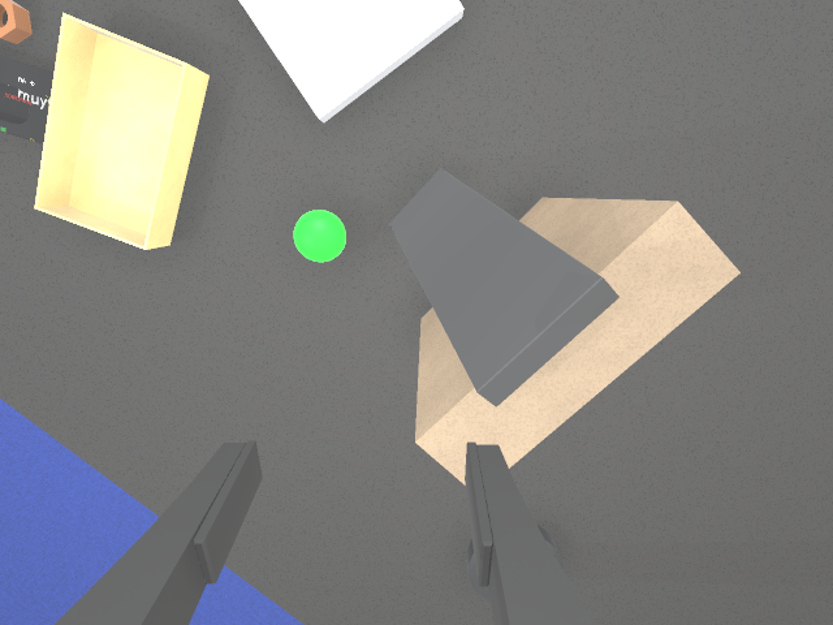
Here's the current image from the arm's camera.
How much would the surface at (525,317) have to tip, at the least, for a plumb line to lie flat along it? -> 18°
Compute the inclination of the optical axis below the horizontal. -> 75°
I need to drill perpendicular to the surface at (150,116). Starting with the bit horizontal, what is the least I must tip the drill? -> 90°
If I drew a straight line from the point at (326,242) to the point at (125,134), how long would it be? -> 0.181 meters
